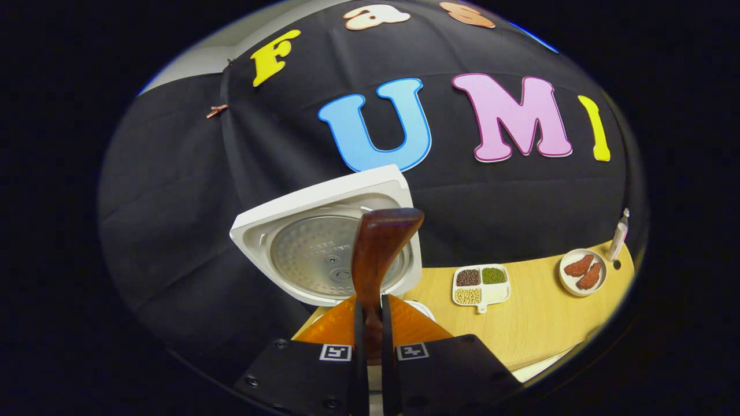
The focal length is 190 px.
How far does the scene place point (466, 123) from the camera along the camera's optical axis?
1.331ft

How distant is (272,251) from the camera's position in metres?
0.22

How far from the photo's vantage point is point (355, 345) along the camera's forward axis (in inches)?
2.74

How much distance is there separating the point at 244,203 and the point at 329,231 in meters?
0.64

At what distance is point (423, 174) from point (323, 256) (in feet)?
1.35

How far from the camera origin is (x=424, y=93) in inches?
15.77

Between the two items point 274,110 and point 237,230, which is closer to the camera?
point 237,230

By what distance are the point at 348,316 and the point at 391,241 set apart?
0.07 metres

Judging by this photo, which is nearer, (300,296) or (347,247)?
(347,247)

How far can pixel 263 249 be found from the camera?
21.2 centimetres

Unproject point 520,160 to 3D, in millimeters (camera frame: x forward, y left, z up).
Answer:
(387, -434, 168)

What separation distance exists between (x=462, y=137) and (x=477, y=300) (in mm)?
487

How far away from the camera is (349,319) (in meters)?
0.10

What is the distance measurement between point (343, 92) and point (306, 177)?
342mm

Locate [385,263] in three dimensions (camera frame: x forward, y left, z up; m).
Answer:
(0.092, -0.007, -0.030)

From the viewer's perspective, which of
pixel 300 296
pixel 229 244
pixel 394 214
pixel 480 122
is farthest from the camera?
pixel 229 244

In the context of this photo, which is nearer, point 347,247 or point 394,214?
point 394,214

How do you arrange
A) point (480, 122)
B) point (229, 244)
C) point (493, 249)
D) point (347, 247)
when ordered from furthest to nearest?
1. point (229, 244)
2. point (493, 249)
3. point (480, 122)
4. point (347, 247)

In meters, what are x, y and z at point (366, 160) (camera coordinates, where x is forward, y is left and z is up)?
(0.545, 0.013, 0.175)

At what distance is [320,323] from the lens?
90 mm

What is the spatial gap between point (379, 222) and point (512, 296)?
0.49 m

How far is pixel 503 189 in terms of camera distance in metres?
0.45

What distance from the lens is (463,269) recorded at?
0.48m
